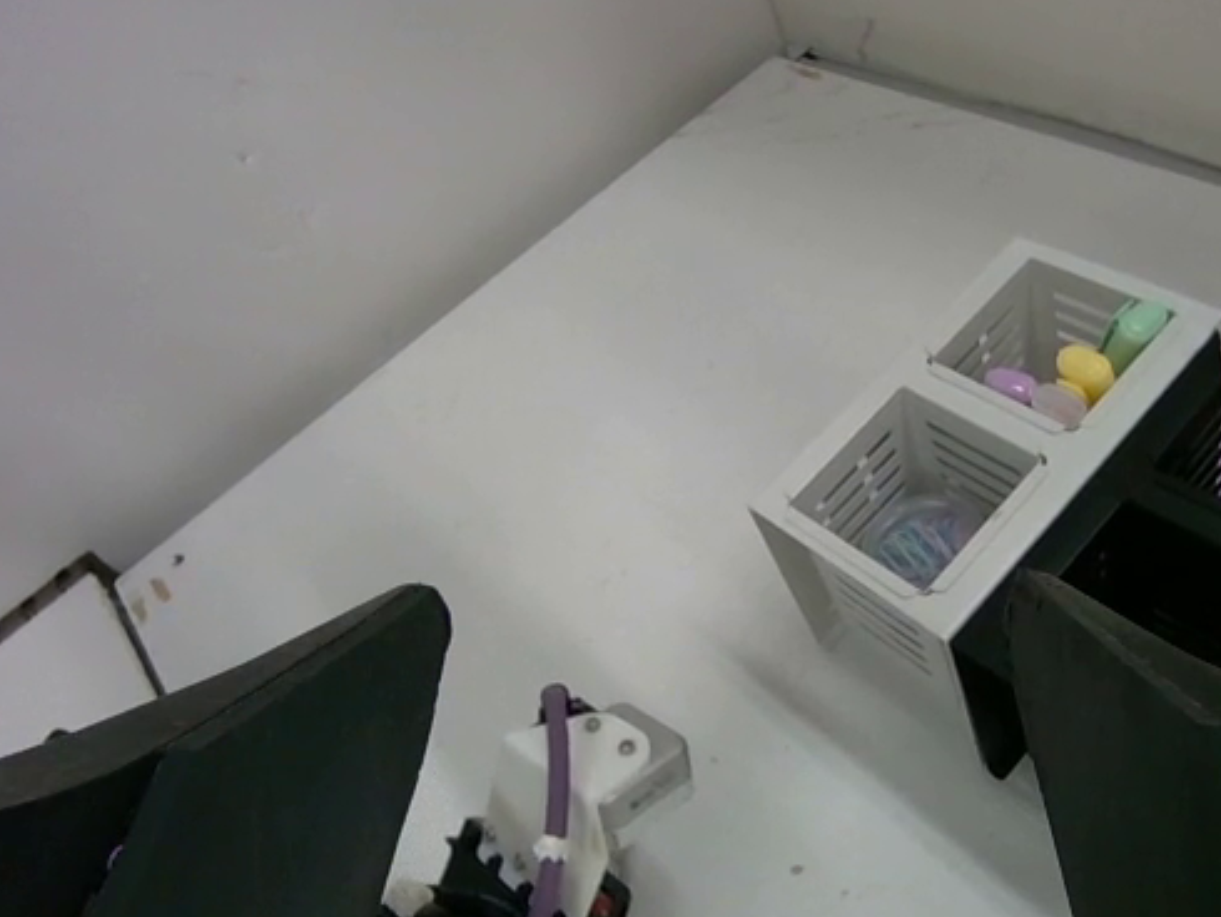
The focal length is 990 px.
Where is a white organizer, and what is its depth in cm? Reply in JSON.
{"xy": [930, 429], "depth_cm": 43.7}
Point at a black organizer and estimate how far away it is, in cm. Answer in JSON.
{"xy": [1162, 539], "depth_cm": 36.6}
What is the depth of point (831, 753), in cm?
47.4
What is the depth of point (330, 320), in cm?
77.1
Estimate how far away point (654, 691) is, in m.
0.52
